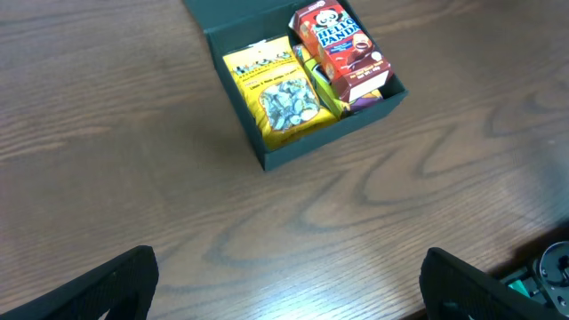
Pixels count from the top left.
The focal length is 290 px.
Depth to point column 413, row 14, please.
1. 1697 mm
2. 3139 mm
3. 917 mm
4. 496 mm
4
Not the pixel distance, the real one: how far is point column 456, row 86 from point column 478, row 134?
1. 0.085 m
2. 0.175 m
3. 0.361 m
1
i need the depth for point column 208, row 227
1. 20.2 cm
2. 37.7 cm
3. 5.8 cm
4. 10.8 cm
2
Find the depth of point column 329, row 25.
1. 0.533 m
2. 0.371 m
2
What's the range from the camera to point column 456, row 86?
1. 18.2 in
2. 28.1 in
1
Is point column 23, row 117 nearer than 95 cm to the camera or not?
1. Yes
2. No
1
